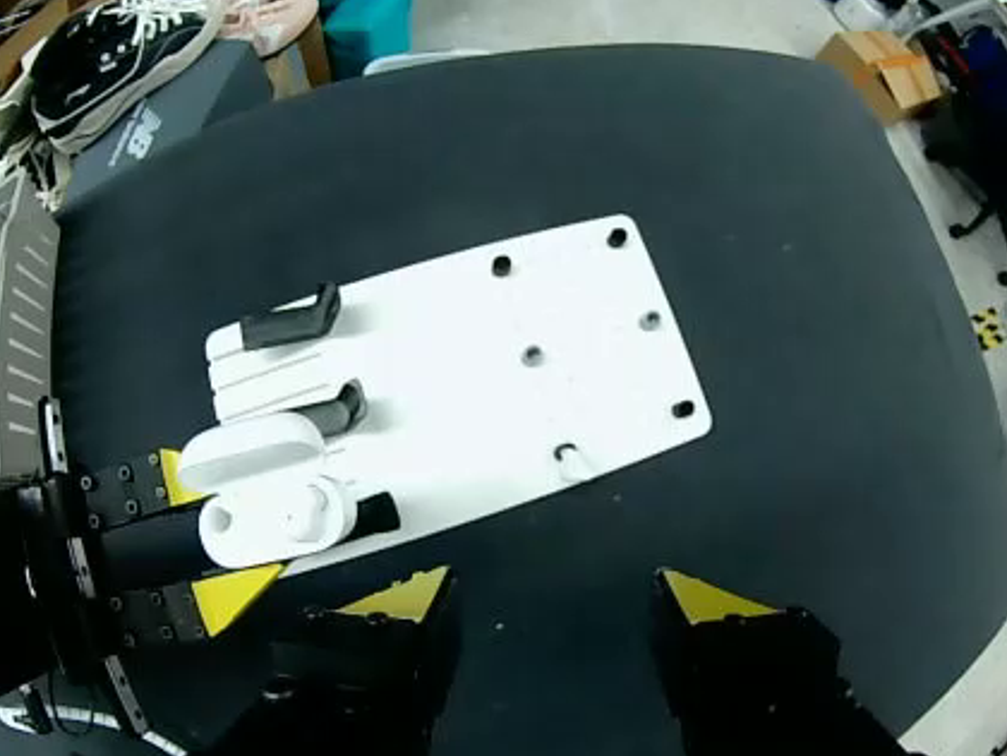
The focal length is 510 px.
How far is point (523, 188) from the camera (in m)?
0.336
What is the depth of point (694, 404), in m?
0.310
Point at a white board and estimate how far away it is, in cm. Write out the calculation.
Location: (523, 382)
Edge pixels: (414, 268), (496, 511)
Span in pixels = √((496 − 414)² + (511 − 268)²) = 256 px
Real span ≈ 15.7 cm
Distance from the camera = focal length × real span ÷ span in pixels = 510 × 15.7 ÷ 256 = 31.3 cm
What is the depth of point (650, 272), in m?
0.332
